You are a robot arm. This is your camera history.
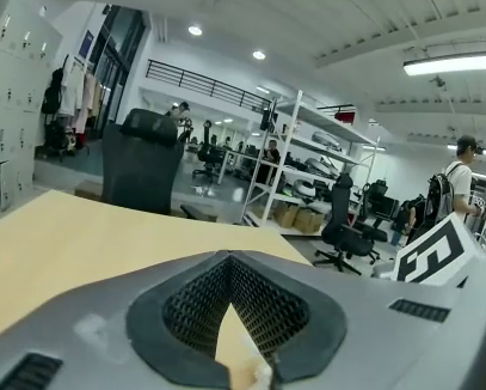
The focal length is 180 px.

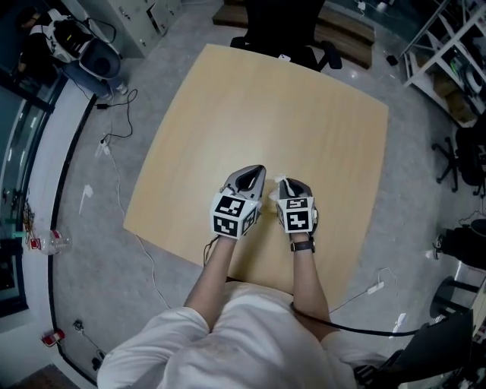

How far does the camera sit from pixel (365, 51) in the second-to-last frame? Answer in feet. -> approximately 5.1 feet
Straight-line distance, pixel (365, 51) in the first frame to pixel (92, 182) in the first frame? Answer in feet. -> approximately 12.2 feet
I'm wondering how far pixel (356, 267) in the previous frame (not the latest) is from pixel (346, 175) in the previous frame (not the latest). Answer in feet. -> approximately 3.8 feet
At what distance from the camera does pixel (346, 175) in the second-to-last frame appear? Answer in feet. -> approximately 6.6 feet
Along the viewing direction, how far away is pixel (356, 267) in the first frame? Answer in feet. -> approximately 6.8 feet
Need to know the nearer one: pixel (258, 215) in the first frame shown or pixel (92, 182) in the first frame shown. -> pixel (92, 182) in the first frame shown
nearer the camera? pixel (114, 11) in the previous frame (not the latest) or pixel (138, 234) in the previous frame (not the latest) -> pixel (138, 234) in the previous frame (not the latest)
